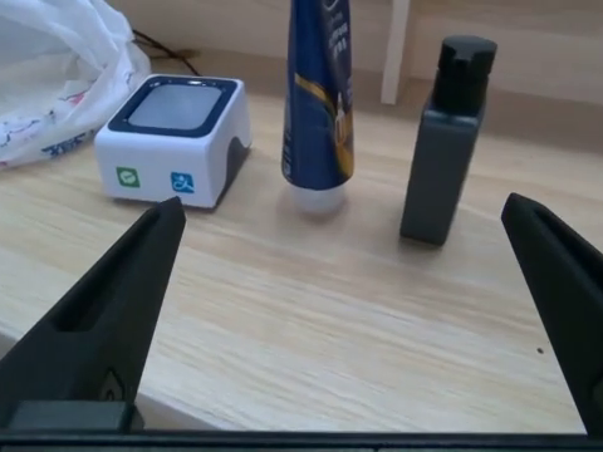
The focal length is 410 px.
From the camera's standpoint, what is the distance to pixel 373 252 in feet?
0.99

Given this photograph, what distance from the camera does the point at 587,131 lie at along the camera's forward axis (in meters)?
0.44

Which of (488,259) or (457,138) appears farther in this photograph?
(488,259)

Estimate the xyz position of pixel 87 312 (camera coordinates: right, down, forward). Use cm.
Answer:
(-4.3, 1.7, 8.3)

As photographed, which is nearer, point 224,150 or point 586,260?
point 586,260

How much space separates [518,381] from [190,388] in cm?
18.6

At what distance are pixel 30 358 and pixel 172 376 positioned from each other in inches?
7.11

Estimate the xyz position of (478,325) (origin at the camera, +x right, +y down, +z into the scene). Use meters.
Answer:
(0.112, 0.064, 0.255)

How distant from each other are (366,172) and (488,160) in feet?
0.42

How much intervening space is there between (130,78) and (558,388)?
485mm

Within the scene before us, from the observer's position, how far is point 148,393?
8.98 inches

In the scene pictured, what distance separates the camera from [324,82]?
0.26m

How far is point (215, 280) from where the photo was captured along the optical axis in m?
0.29

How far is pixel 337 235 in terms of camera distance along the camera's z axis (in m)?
0.32

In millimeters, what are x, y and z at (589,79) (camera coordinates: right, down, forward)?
(351, -179, 484)

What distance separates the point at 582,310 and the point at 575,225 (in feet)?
0.97

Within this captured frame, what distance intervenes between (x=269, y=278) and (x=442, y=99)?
0.16 meters

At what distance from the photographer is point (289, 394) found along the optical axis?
0.740 feet

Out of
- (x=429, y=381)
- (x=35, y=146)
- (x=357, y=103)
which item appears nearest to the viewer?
(x=429, y=381)

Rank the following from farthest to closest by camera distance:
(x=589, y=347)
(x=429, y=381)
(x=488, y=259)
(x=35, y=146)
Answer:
1. (x=35, y=146)
2. (x=488, y=259)
3. (x=429, y=381)
4. (x=589, y=347)

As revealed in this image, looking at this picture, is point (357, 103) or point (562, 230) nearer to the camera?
point (562, 230)

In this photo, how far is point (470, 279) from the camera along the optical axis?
0.28m

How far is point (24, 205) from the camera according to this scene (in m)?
0.35
